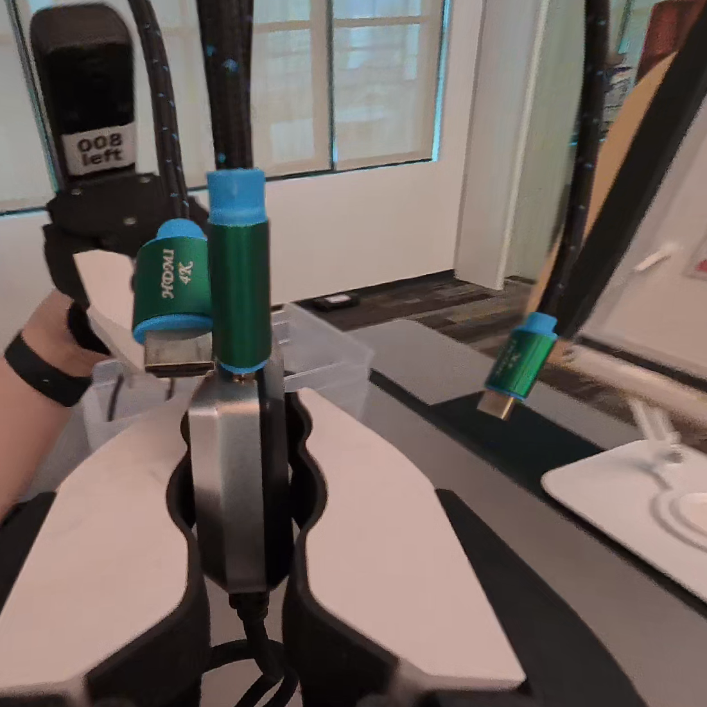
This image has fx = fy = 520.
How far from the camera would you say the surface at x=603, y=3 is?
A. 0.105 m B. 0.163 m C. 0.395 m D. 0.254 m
B
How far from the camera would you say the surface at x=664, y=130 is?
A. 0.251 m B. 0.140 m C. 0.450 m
C
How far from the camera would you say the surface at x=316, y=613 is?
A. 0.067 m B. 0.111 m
A
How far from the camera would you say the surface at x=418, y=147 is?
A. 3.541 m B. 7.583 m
A
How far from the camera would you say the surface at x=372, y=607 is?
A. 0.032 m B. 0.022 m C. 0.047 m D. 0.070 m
D
